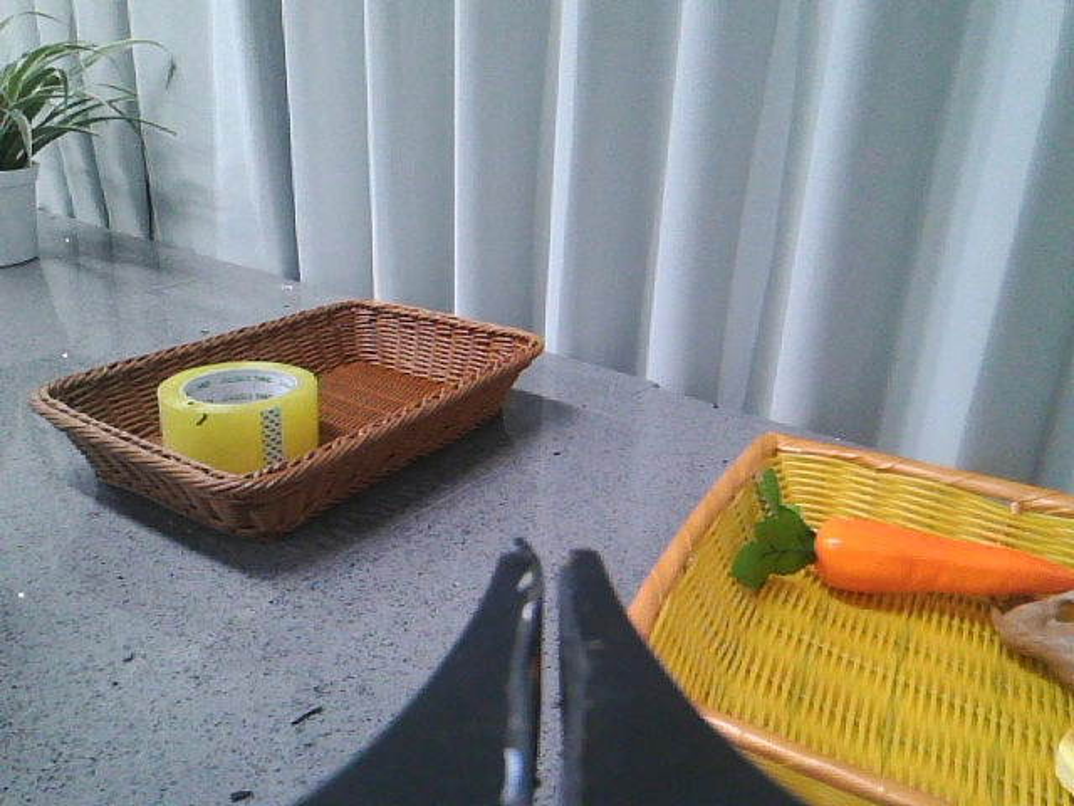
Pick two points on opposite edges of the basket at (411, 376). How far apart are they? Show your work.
Physical span ≈ 33.7 cm
Edges: (98, 476), (536, 356)
Span in pixels = sqrt((536 - 98)^2 + (476 - 356)^2) = 454 px
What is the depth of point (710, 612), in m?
0.421
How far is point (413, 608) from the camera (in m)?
0.471
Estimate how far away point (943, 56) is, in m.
0.650
